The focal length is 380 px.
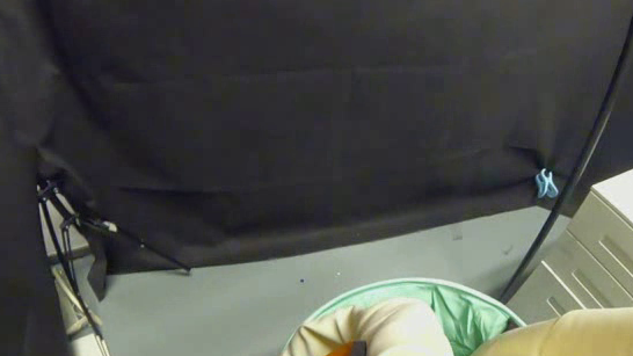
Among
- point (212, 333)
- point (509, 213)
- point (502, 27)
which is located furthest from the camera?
point (509, 213)

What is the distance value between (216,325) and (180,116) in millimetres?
653

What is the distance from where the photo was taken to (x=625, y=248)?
1.704 feet

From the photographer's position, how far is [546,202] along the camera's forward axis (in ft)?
4.37

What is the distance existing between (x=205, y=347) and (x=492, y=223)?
1131mm

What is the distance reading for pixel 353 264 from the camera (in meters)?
1.16

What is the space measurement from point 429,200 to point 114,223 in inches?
36.49

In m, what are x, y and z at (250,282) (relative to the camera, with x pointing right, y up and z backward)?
(-0.208, -0.360, -1.089)

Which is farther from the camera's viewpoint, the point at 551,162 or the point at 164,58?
the point at 551,162

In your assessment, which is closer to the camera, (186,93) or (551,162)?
(186,93)

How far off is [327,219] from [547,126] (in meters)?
0.77

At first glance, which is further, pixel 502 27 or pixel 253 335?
pixel 253 335

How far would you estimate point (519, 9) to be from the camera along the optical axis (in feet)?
2.29

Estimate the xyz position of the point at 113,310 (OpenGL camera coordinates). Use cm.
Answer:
(-63.7, -44.6, -94.6)

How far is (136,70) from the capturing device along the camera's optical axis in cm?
65.8

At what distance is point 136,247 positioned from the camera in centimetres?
98.0

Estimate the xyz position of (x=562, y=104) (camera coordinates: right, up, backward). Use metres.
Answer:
(0.741, 0.260, -0.929)

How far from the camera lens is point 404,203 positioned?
109.8cm

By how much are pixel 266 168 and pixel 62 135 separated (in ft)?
1.67

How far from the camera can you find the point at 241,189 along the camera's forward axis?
0.93 meters

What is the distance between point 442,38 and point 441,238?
814 mm

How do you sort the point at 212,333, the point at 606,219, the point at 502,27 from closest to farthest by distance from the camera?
1. the point at 606,219
2. the point at 502,27
3. the point at 212,333

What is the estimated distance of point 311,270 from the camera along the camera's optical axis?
1.13m
